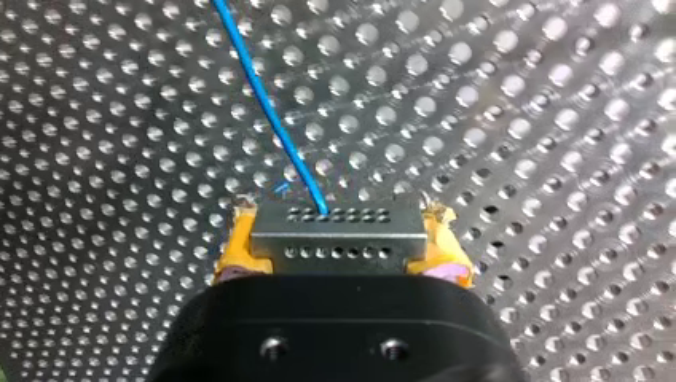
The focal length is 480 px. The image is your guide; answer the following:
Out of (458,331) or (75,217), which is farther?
(75,217)

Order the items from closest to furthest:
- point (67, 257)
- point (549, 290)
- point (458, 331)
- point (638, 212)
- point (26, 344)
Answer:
point (458, 331)
point (638, 212)
point (549, 290)
point (67, 257)
point (26, 344)

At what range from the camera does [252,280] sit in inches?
3.37

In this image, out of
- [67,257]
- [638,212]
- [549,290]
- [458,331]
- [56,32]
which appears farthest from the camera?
[67,257]

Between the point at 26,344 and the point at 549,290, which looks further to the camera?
the point at 26,344

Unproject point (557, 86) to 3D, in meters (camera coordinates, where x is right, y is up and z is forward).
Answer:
(0.097, 0.048, 0.212)

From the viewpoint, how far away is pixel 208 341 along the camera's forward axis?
0.075 m

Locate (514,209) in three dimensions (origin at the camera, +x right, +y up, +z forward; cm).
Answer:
(8.8, -0.6, 23.7)

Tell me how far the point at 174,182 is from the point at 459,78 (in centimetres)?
18.0

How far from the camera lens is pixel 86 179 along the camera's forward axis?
12.52 inches

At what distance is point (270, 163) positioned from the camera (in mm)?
271

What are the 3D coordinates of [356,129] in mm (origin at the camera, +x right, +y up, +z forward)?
(10, 35, 248)

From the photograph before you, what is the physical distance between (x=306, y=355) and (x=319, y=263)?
5.0 centimetres

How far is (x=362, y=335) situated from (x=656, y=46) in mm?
194

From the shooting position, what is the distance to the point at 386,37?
227mm

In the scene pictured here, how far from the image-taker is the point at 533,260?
243mm

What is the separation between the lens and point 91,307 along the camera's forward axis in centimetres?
36.4

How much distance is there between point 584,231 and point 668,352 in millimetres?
78

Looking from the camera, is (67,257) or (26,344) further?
(26,344)

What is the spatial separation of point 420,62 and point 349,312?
0.173 m

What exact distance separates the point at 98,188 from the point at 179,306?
97 millimetres

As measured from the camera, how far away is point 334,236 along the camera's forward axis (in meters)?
0.118

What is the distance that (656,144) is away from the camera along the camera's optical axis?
0.682 ft
